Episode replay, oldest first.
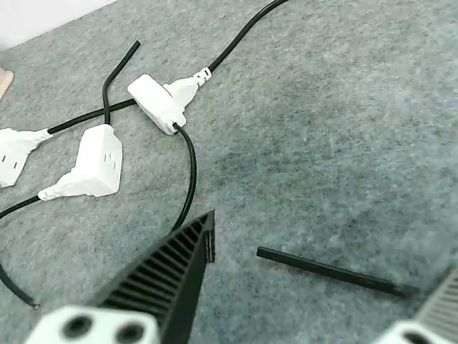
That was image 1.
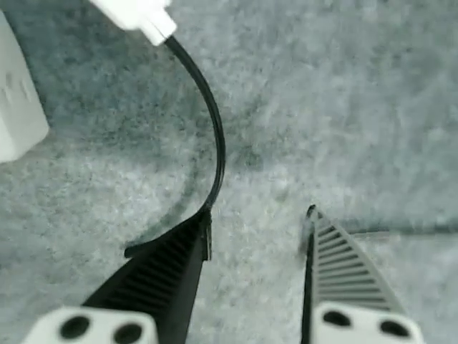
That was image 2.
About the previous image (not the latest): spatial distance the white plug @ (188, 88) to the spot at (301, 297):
166 mm.
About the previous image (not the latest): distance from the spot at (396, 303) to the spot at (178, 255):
101 mm.
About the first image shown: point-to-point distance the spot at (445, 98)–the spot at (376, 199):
72 mm.
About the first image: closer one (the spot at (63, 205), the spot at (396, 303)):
The spot at (396, 303).
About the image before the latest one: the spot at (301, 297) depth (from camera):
156 mm.
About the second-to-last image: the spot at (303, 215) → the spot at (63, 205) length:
186 mm.
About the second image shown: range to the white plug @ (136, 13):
89 mm.
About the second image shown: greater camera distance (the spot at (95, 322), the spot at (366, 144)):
The spot at (366, 144).
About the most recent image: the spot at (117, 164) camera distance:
136 mm.
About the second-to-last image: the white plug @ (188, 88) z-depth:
245 mm.
